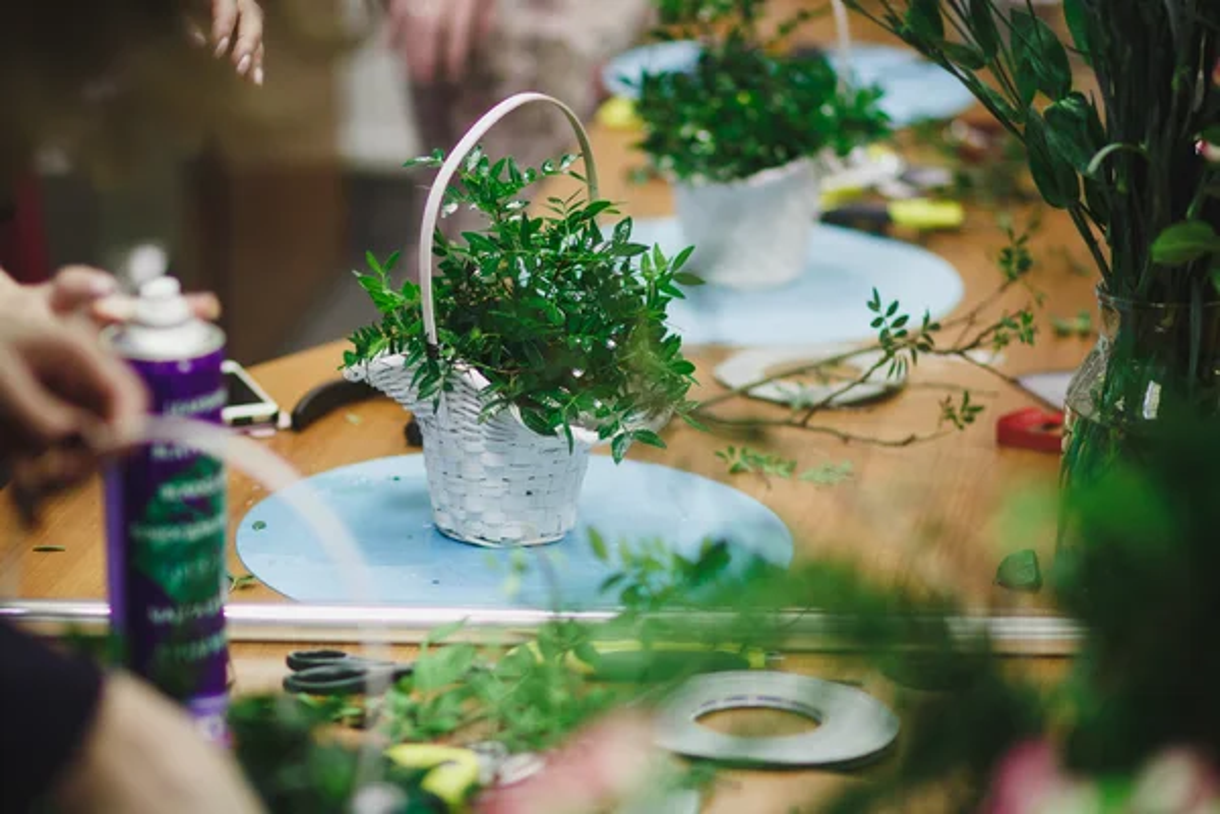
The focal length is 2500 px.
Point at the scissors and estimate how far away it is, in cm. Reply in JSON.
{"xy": [340, 672], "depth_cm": 138.3}
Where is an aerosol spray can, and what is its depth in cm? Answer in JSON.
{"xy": [171, 515], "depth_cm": 122.0}
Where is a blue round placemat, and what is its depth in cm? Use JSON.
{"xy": [491, 570], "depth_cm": 156.0}
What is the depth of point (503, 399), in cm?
152.3
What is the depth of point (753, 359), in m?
1.961
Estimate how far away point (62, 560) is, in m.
1.575
